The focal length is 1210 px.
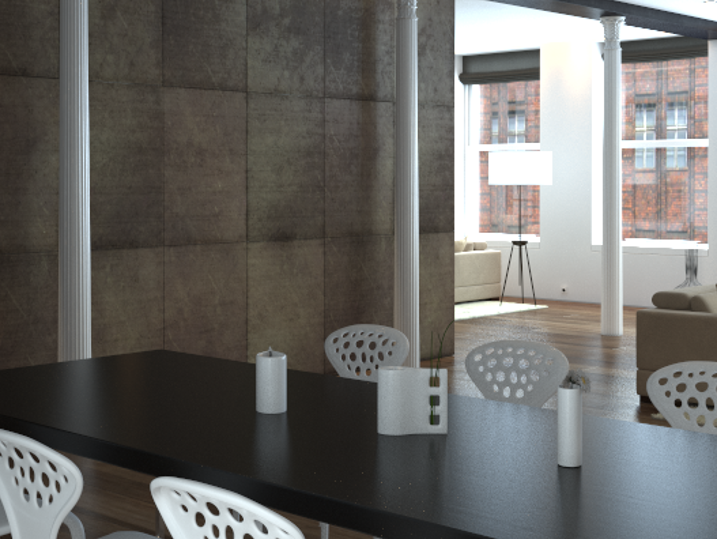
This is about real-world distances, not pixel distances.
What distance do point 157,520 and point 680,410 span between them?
206cm

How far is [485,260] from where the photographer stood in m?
14.0

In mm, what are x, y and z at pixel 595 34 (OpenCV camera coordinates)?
(2580, -2562, 13172)

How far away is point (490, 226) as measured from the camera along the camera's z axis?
15.3m

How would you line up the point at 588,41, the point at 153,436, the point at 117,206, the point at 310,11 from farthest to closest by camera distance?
the point at 588,41 → the point at 310,11 → the point at 117,206 → the point at 153,436

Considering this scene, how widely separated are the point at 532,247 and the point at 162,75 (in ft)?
25.7

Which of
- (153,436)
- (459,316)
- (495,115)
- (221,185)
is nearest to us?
(153,436)

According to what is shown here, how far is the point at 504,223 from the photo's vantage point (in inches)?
596

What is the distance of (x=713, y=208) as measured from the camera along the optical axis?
1297 cm

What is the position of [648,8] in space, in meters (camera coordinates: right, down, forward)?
(2.66, -2.39, 11.09)

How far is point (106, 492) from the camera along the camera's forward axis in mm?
5503

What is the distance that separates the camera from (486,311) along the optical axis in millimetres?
12945

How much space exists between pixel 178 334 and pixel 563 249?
24.5ft

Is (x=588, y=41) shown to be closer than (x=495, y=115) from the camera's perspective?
Yes

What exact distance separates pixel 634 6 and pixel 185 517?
9.33 m

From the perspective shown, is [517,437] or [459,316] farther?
[459,316]

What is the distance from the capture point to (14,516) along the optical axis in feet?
9.64

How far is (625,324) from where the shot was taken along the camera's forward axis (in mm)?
11999

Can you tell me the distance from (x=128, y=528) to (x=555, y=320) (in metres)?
7.95

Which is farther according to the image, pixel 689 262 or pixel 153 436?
pixel 689 262

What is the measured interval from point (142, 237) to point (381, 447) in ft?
14.8

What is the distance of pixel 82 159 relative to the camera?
6663mm

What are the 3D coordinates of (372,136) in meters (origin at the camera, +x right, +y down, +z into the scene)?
(0.10, -0.99, 8.95)
